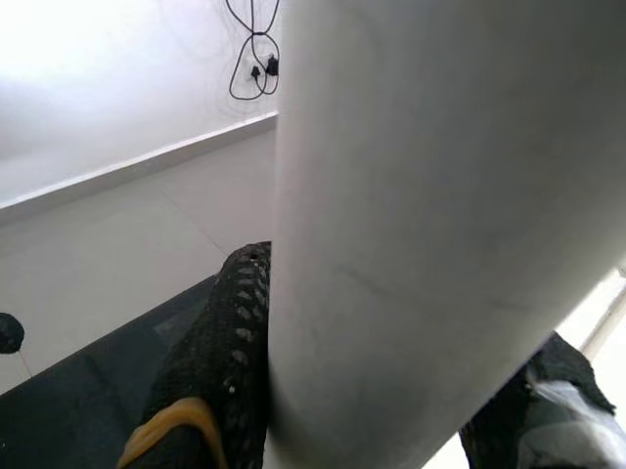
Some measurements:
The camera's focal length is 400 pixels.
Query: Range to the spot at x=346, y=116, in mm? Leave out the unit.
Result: 45
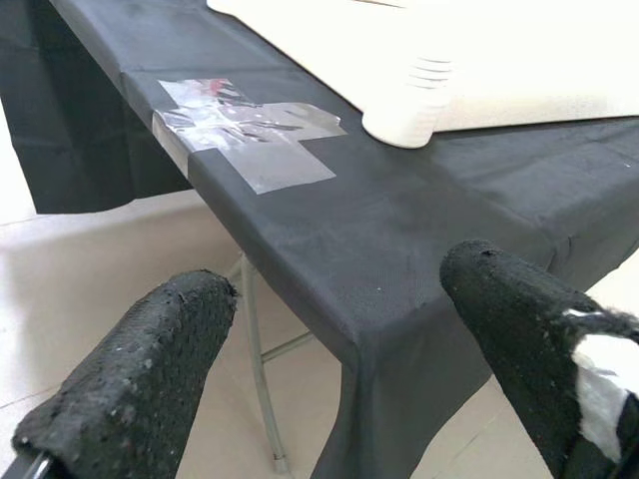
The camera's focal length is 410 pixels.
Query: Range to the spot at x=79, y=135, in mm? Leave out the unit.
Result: 873
